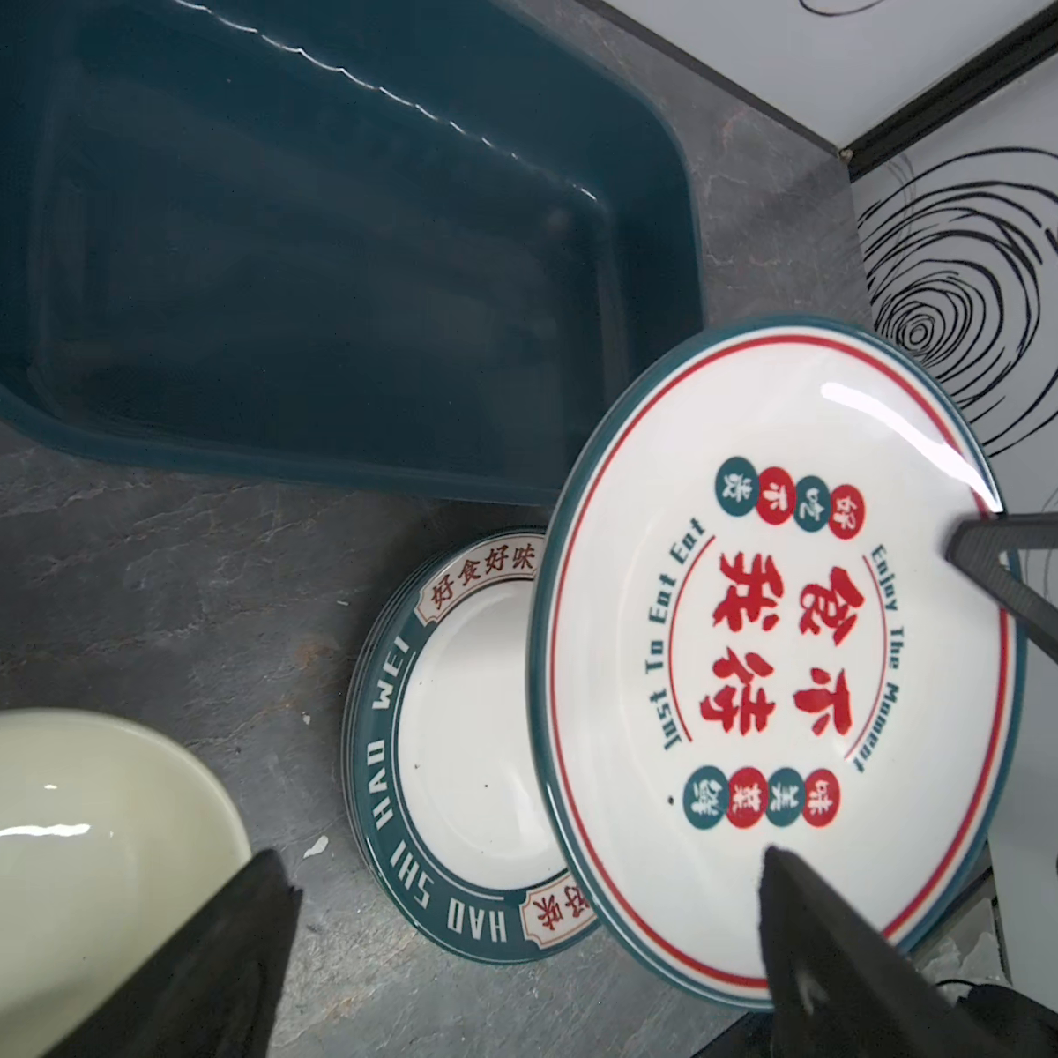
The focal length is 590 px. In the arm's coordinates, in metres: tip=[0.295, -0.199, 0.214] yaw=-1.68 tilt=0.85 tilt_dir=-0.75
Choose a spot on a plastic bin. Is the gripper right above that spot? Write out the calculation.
Plastic bin: at (313, 240)
Spot straight below the gripper: (254, 735)
Gap right in the picture: about 0.009 m
Gap up in the picture: about 0.229 m
Picture right, in the arm's axes = (cos(yaw), sin(yaw)) = (cos(-1.68), sin(-1.68)) = (-0.109, -0.994)
Picture up, in the arm's axes = (-sin(yaw), cos(yaw)) = (0.994, -0.109)
Move = gap right * picture right + gap up * picture up = 0.009 * (-0.109, -0.994) + 0.229 * (0.994, -0.109) = (0.227, -0.034) m
Goal = tip + move = (0.295, -0.199) + (0.227, -0.034) = (0.522, -0.233) m
Length of the move = sqrt(0.227^2 + (-0.034)^2) = 0.230 m
Lined up (within 0.02 m)? 0.230 >= 0.02, so no
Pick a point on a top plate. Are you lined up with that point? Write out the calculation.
Top plate: at (777, 674)
Spot straight below the gripper: (254, 735)
Gap right in the picture: about 0.130 m
Gap up in the picture: about 0.027 m
Picture right, in the arm's axes = (cos(yaw), sin(yaw)) = (cos(-1.68), sin(-1.68)) = (-0.109, -0.994)
Picture up, in the arm's axes = (-sin(yaw), cos(yaw)) = (0.994, -0.109)
Move = gap right * picture right + gap up * picture up = 0.130 * (-0.109, -0.994) + 0.027 * (0.994, -0.109) = (0.013, -0.132) m
Goal = tip + move = (0.295, -0.199) + (0.013, -0.132) = (0.308, -0.331) m
Length of the move = sqrt(0.013^2 + (-0.132)^2) = 0.133 m
Lined up (within 0.02 m)? 0.133 >= 0.02, so no
